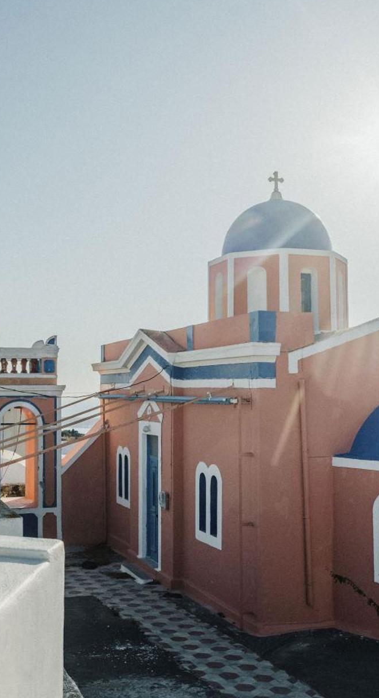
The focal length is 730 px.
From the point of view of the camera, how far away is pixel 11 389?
58.3 ft

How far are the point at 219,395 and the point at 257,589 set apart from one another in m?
3.40

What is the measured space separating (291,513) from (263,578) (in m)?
1.16

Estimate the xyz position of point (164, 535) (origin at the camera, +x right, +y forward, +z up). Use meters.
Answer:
(-0.53, 15.35, -3.93)

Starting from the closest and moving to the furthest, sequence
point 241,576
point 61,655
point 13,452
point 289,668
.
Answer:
1. point 61,655
2. point 289,668
3. point 241,576
4. point 13,452

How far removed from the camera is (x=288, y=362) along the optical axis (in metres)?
12.5

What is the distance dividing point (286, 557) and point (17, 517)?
20.2 feet

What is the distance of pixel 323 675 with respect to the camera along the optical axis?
10.4 m

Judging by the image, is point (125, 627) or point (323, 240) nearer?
point (125, 627)

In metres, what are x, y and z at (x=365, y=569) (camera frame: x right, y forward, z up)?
(2.90, 12.03, -3.63)

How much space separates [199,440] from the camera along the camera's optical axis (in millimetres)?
14384

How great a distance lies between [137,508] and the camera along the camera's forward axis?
1704 cm

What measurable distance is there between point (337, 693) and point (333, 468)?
3.84 meters

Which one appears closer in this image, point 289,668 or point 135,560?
point 289,668

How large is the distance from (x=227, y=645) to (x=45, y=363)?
8.98m

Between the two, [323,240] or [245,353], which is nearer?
[245,353]

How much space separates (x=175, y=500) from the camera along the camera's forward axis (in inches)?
586

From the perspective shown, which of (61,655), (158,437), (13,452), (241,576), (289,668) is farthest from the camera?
(13,452)

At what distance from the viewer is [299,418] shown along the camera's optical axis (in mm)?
12485

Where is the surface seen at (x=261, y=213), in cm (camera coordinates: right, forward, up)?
(174, 1774, 328)

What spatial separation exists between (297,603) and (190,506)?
330cm

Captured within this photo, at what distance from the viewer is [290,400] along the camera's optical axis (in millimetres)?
12492

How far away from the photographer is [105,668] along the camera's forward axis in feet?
34.6
